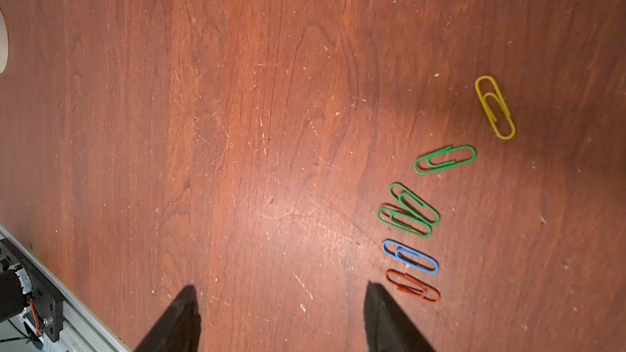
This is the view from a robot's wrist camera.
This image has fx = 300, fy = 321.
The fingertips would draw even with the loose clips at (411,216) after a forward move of 0.062 meters.
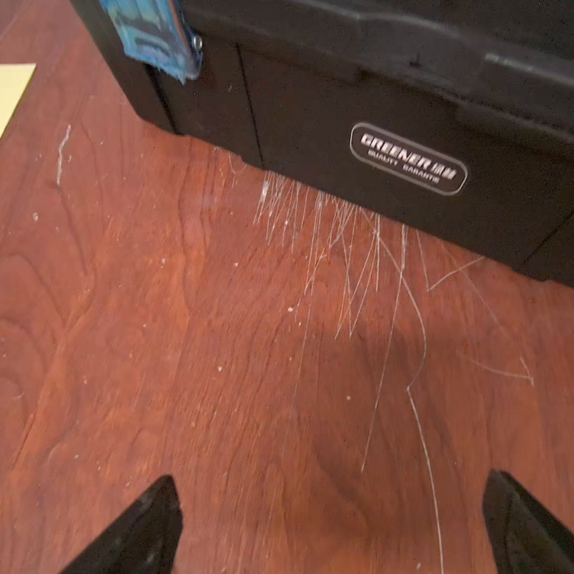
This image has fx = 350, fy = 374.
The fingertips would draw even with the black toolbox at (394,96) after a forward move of 0.097 meters.
